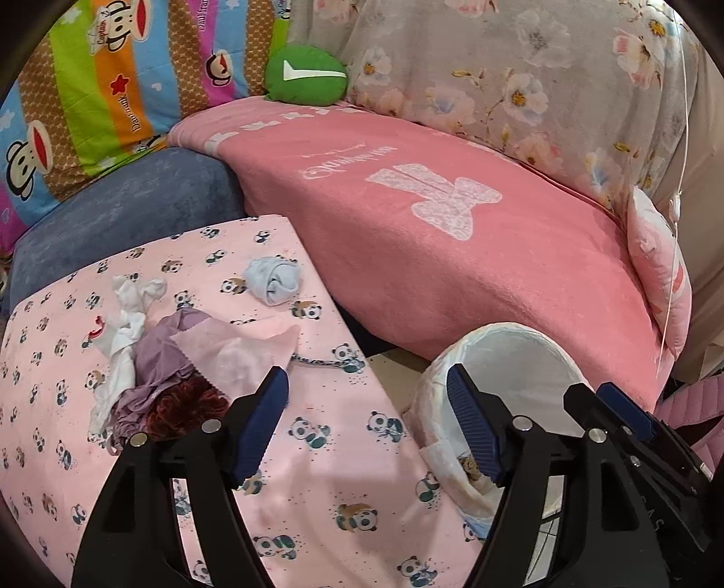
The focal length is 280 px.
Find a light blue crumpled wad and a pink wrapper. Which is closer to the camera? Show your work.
Light blue crumpled wad: pixel (274, 278), depth ≈ 29.0 cm
Pink wrapper: pixel (240, 348), depth ≈ 23.8 cm
Comparison: 23.8 < 29.0
Closer: pink wrapper
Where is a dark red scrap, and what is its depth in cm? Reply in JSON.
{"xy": [181, 407], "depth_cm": 18.6}
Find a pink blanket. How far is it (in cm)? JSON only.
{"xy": [453, 253], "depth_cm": 37.5}
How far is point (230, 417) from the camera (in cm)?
7.9
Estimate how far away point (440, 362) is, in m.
0.277
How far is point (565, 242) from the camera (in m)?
0.461
